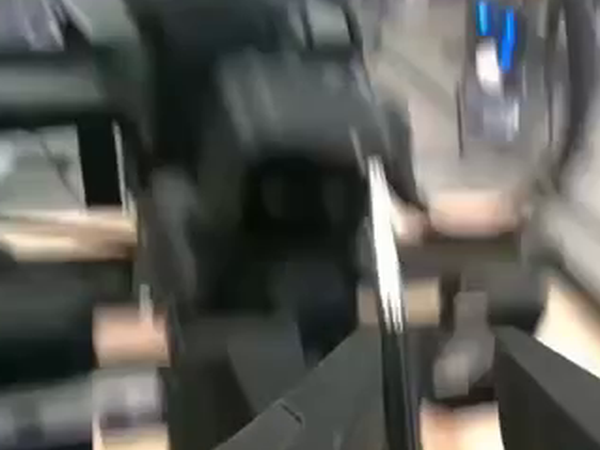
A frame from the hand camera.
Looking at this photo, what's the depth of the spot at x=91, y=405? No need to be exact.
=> 16 cm.
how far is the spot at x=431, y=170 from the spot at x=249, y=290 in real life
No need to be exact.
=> 287 cm.
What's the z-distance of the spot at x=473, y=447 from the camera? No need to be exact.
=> 42 cm.
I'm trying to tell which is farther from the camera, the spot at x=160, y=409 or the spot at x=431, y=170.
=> The spot at x=431, y=170.
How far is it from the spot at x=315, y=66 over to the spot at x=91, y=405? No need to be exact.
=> 11 cm.
